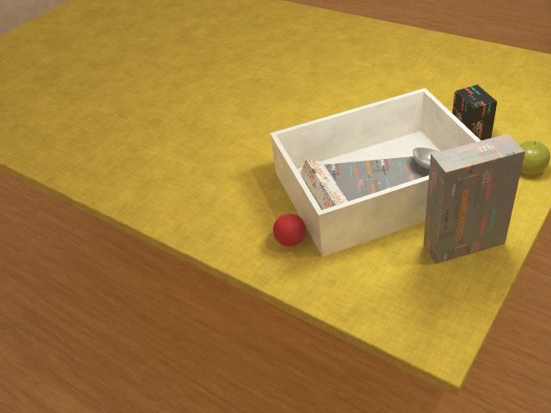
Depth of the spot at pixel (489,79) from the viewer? 1.63 m
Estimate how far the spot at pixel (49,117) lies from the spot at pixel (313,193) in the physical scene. 0.88 m
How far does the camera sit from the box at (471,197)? 1.06 m
